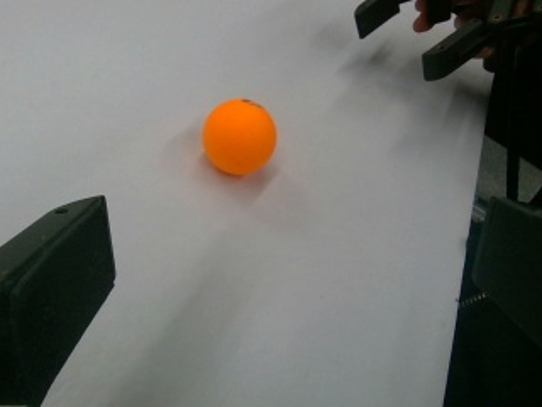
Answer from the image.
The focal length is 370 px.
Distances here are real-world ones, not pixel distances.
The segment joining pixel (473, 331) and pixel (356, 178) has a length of 106mm.
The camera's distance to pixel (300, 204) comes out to 212mm.
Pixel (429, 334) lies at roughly 187mm from the camera.
